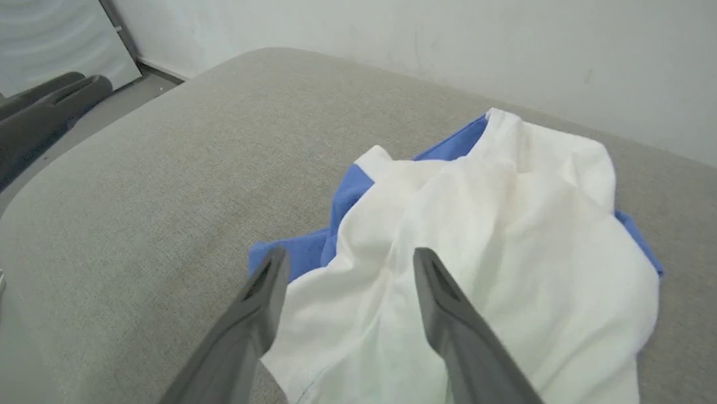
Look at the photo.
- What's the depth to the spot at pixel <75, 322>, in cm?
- 25.2 cm
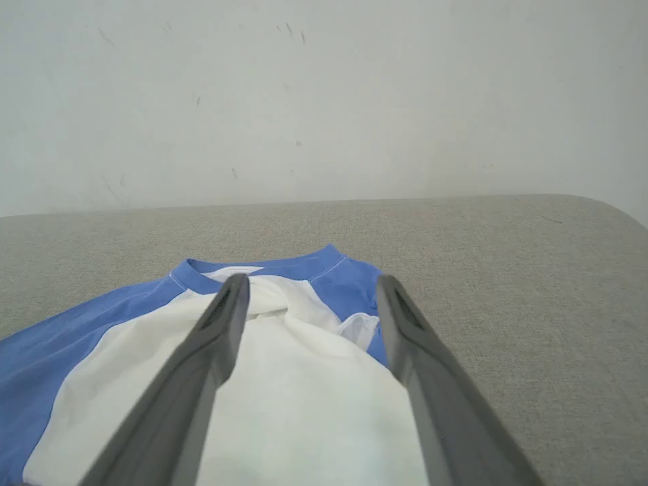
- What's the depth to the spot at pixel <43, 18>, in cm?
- 49.8 cm
